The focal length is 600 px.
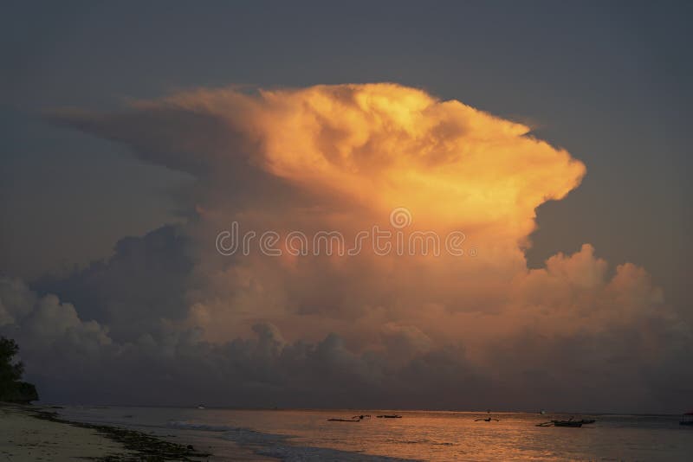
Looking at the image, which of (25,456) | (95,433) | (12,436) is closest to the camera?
(25,456)

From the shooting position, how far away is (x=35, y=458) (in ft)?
119

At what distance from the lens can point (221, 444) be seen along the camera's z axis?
73.6 meters

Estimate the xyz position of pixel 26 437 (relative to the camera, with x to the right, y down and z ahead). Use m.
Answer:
(-26.31, 16.98, 49.66)

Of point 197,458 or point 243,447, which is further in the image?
point 243,447

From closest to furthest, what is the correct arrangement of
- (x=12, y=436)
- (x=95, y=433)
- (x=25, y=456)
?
(x=25, y=456) → (x=12, y=436) → (x=95, y=433)

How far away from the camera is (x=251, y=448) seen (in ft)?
229

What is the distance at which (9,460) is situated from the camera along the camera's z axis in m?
34.3

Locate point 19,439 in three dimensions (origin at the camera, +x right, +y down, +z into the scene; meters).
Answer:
(-25.61, 16.32, 47.31)

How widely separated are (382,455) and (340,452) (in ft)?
15.2

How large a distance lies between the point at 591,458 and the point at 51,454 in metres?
62.7

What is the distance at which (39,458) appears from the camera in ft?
119

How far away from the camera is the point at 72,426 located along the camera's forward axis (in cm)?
7669

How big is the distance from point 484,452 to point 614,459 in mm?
15728

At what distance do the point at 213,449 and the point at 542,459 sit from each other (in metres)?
38.5

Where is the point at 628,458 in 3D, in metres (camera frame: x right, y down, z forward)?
(36.26, 29.24, 77.69)

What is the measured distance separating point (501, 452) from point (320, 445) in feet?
78.1

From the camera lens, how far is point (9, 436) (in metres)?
48.8

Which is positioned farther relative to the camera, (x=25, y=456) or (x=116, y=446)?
(x=116, y=446)

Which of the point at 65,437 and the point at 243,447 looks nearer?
the point at 65,437

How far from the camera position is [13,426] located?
59156 mm

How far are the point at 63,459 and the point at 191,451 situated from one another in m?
18.4

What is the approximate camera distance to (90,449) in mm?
45875
